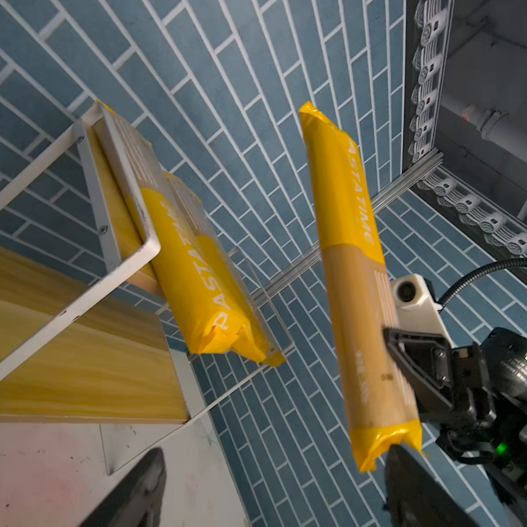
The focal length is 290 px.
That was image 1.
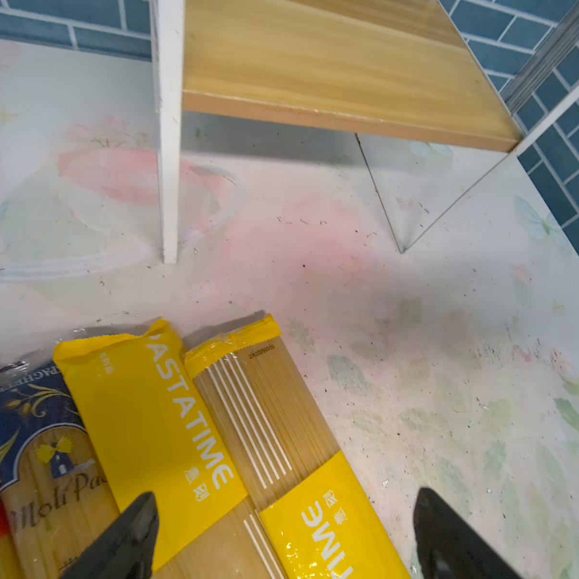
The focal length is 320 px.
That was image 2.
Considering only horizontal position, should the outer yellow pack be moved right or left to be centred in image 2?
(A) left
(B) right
(B) right
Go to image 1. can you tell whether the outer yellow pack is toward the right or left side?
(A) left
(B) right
(B) right
